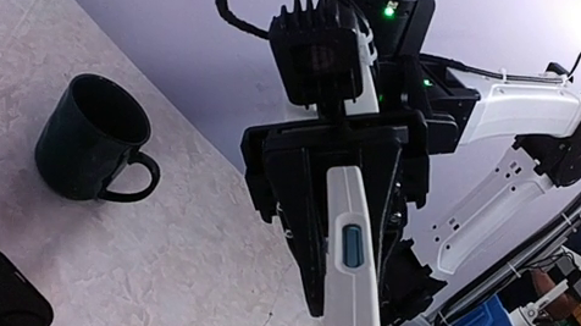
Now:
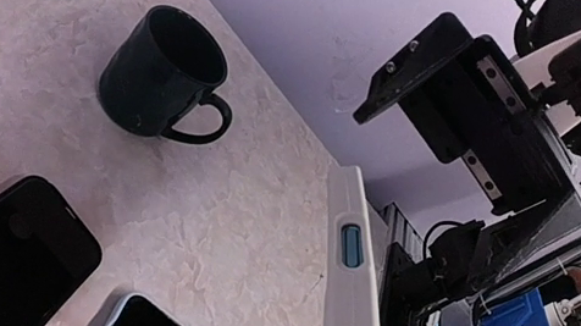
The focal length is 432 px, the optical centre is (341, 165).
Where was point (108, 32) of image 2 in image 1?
[38, 104]
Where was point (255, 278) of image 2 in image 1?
[204, 323]
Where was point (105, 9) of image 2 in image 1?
[34, 82]
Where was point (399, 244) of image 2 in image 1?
hidden
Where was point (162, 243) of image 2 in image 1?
[110, 298]
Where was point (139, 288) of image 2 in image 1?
out of view
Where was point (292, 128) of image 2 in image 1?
[225, 178]
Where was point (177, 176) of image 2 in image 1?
[117, 234]
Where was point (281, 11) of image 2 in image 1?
[203, 66]
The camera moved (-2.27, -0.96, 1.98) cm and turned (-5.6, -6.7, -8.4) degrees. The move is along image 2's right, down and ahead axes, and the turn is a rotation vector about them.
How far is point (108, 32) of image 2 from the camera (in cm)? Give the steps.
In image 1: (38, 104)
Lens distortion: too large to triangulate
Depth by eye ≈ 38.0 cm
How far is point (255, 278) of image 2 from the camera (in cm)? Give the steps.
In image 1: (204, 323)
Lens distortion: too large to triangulate
Depth by eye ≈ 38.4 cm
